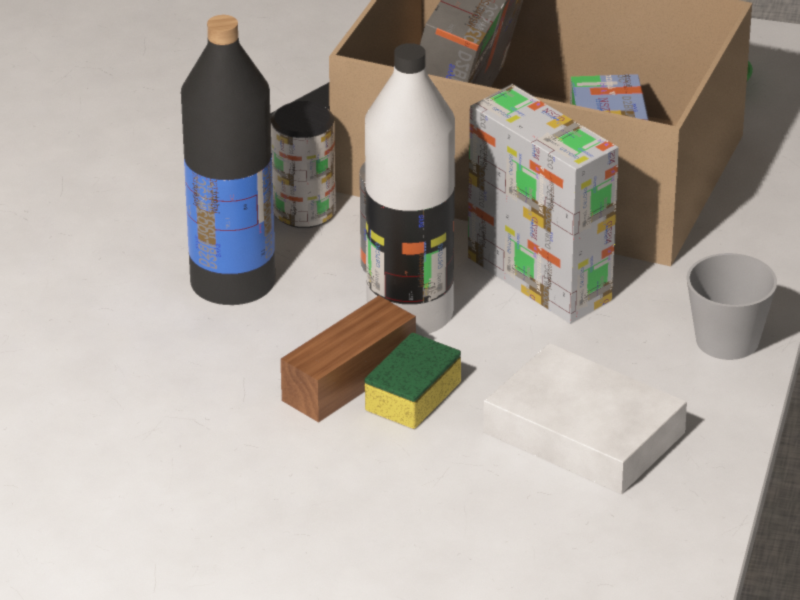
If I drew a straight line from the sponge seen at column 412, row 380 to the can seen at column 303, row 164, how long would it be?
~33 centimetres.
Would the sponge seen at column 412, row 380 be more than 400 centimetres from the camera in this shot?
No.
What is the distance between the camera and the spot at pixel column 448, row 46?
~340 centimetres.
How far away from the viewer does the box seen at column 542, row 202 sit?
~329 centimetres.
Camera distance of the cup seen at column 730, row 303?
~333 centimetres.
Camera-to-spot at pixel column 228, row 209 range?
~329 centimetres.
Say the depth of the spot at pixel column 502, row 48.
~358 centimetres.
What's the distance from my viewpoint to the spot at pixel column 221, row 235?
~331 centimetres.
